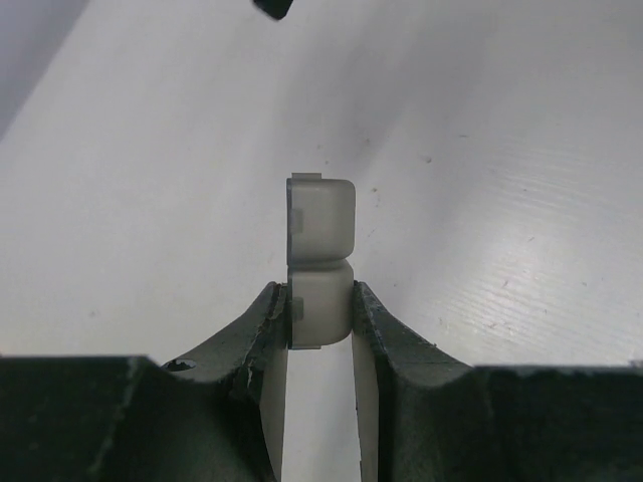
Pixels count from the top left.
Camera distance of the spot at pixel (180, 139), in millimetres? 378
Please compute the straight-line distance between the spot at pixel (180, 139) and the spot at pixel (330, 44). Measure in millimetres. 165
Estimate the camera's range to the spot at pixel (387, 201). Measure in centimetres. 28.1
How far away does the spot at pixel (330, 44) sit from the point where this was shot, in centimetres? 34.9
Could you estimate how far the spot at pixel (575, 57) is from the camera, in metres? 0.267
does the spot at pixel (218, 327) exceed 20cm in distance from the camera Yes.
